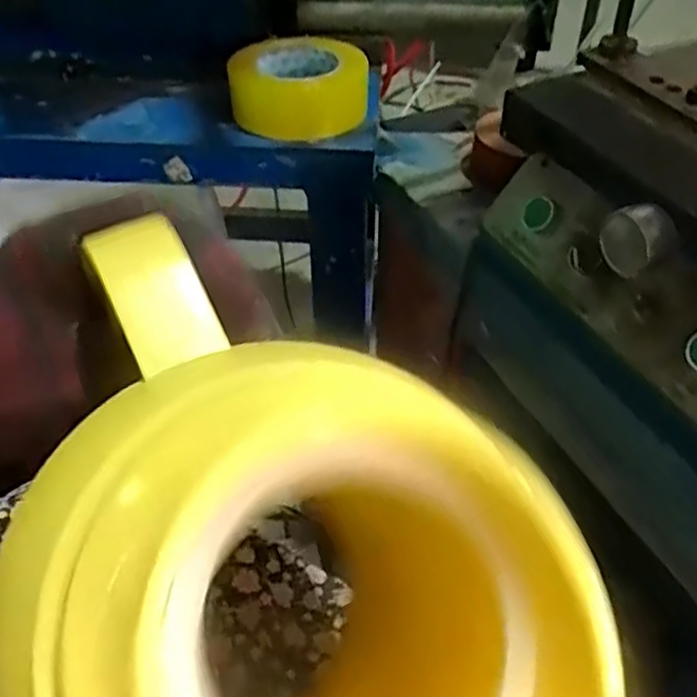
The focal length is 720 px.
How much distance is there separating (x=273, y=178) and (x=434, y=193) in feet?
0.548

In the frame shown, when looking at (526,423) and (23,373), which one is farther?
(526,423)

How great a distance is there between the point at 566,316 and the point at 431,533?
0.461m

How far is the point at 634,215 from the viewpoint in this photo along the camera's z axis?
17.77 inches

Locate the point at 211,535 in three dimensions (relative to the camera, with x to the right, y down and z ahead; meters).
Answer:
(-0.022, 0.030, 0.116)

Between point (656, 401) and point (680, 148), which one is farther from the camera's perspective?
point (656, 401)

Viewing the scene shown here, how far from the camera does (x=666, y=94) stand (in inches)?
20.63

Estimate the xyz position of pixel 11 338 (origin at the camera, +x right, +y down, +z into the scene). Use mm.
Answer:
(-112, -3, 237)

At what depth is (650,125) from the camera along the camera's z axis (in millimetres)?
487

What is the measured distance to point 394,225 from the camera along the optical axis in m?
0.755

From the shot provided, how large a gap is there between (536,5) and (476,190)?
0.591 ft

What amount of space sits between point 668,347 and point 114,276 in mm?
412

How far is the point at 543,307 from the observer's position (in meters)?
0.579

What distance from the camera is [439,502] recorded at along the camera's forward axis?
0.404 ft

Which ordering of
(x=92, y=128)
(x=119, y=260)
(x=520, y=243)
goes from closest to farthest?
1. (x=119, y=260)
2. (x=520, y=243)
3. (x=92, y=128)

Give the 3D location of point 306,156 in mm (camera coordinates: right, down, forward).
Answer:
(-37, -170, 631)

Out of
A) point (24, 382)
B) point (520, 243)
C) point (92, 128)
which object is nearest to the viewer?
point (24, 382)

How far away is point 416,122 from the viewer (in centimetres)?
80.2

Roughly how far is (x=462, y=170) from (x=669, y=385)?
1.119ft

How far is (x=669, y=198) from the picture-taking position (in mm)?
444

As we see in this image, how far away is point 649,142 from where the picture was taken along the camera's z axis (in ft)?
1.550

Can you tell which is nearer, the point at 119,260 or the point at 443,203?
the point at 119,260

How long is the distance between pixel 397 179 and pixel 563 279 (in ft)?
0.836
